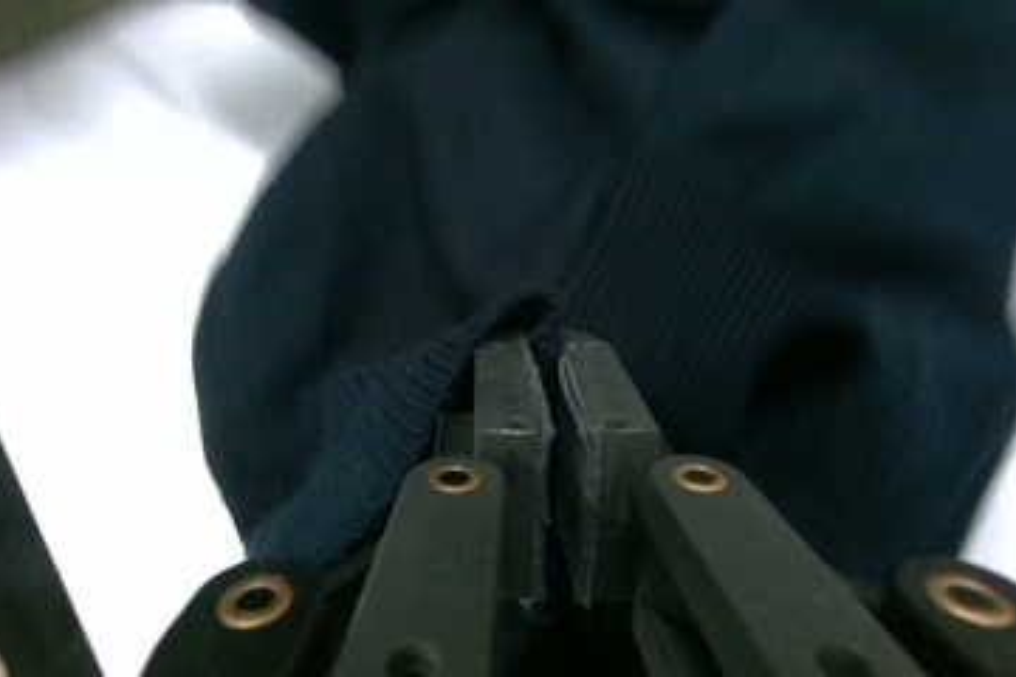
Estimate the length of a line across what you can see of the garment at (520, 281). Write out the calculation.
Actual size: about 24.2 cm
Edge pixels: (217, 275), (1010, 291)
Apparent size = sqrt((1010 - 217)^2 + (291 - 275)^2) = 793 px
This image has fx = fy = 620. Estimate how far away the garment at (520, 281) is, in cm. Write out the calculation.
Depth = focal length * actual size / apparent size = 620 * 24.2 / 793 = 18.9 cm
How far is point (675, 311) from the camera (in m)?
0.170
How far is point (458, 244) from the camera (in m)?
0.196
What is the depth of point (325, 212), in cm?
20.5
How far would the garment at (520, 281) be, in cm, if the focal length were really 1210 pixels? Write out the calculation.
Depth = focal length * actual size / apparent size = 1210 * 24.2 / 793 = 36.9 cm
